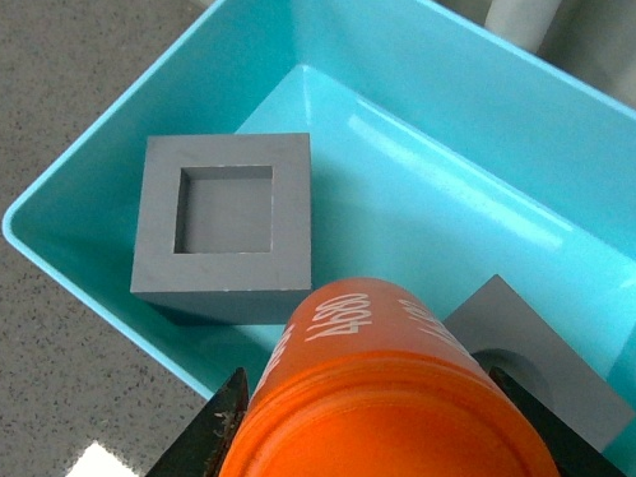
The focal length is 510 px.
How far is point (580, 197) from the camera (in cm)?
31.5
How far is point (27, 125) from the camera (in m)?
0.375
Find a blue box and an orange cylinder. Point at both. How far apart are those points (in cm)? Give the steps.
Blue box: at (97, 277), depth ≈ 26.9 cm
Orange cylinder: at (388, 455), depth ≈ 6.4 cm
Offset in the image plane ≈ 12.6 cm
Depth offset = 26.9 - 6.4 = 20.5 cm
Total distance = √(offset in the image plane² + depth offset²) = √(12.6² + 20.5²) = 24.1 cm
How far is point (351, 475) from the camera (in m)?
0.064
